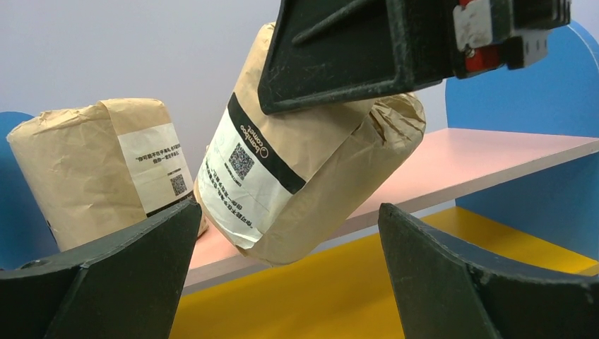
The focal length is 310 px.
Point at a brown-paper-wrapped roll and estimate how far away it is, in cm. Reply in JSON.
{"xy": [296, 165], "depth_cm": 13.3}
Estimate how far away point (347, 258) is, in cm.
41.1
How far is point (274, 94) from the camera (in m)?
0.12
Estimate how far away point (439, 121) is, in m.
0.57
